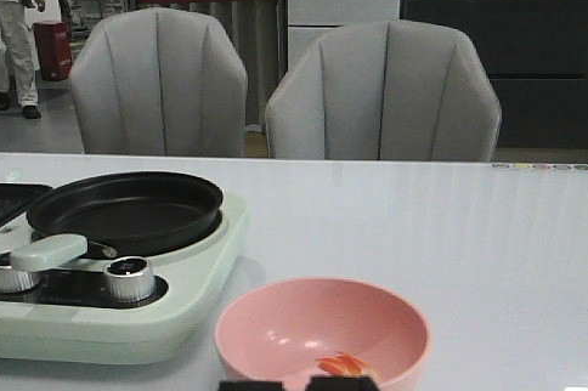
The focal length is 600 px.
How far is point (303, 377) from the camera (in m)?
0.402
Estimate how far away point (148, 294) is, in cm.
40.2
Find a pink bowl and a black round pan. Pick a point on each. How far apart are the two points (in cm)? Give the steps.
Pink bowl: at (283, 326), depth ≈ 42.0 cm
Black round pan: at (143, 213), depth ≈ 55.8 cm
Offset across the image ≈ 15.8 cm
Depth offset = 55.8 − 42.0 = 13.8 cm
Straight-line distance = √(offset across the image² + depth offset²) = √(15.8² + 13.8²) = 21.0 cm
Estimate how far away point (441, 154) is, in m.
1.240
